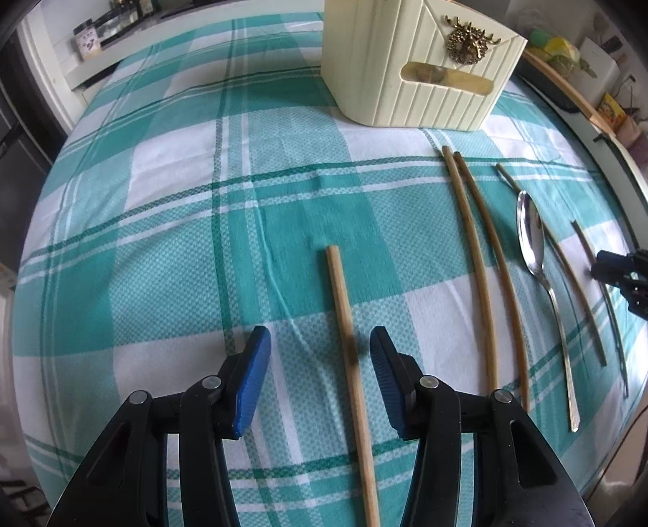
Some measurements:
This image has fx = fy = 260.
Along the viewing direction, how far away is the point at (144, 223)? 147 millimeters
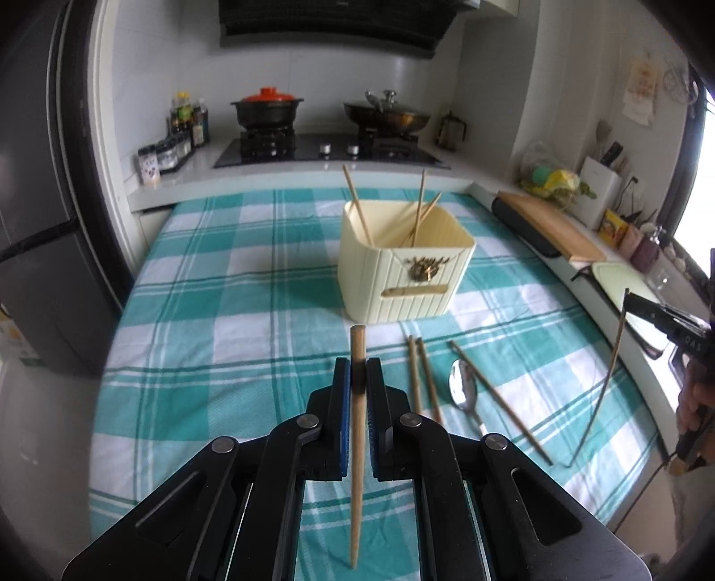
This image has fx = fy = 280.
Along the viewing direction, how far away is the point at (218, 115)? 889 millimeters
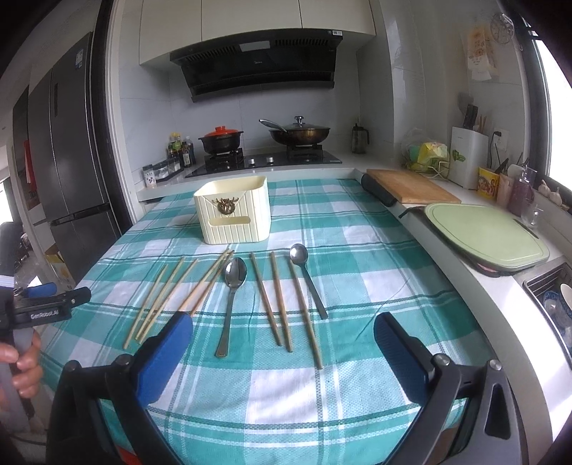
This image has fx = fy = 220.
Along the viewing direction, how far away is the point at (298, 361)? 252 millimeters
